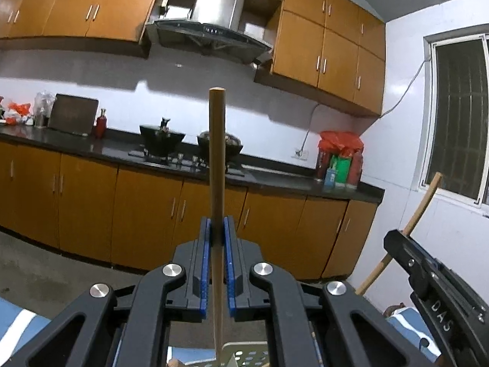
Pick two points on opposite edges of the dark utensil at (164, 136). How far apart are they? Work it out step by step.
Physical span ≈ 24.8 cm
Opposite edges: (144, 143), (180, 132)
Span in the image = sqrt((180 - 144)^2 + (143 - 132)^2) = 38 px
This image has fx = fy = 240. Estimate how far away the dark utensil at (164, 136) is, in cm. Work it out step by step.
Depth = focal length * physical span / span in the image = 240 * 24.8 / 38 = 156.6 cm
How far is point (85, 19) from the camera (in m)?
1.24
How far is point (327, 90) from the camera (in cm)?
159.6
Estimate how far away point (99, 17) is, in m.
1.25
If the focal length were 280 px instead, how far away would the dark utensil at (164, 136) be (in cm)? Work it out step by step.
Depth = focal length * physical span / span in the image = 280 * 24.8 / 38 = 182.7 cm
